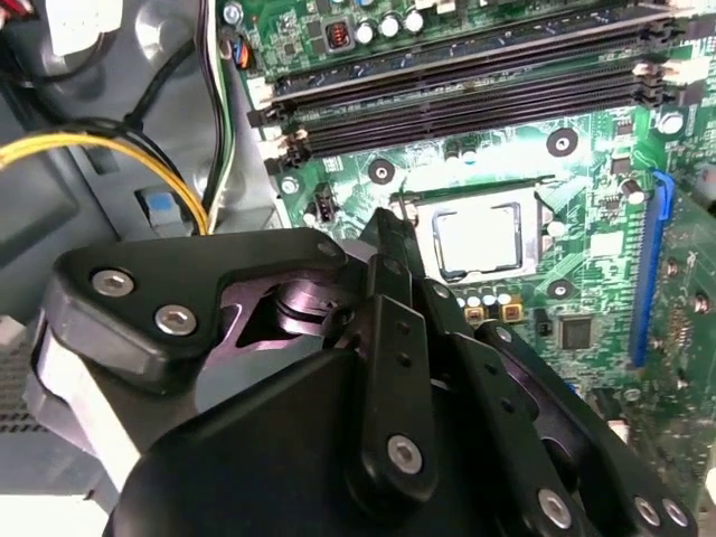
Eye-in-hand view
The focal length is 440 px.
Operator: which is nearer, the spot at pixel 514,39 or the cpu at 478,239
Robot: spot at pixel 514,39
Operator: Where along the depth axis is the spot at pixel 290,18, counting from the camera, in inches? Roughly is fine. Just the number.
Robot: 7
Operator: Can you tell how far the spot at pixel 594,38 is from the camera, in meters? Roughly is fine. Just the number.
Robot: 0.15
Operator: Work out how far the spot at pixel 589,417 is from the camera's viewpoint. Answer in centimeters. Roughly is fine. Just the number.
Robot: 10
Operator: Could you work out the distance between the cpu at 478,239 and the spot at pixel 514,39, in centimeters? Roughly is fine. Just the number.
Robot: 9
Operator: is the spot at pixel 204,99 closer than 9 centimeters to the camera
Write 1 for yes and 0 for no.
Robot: 0
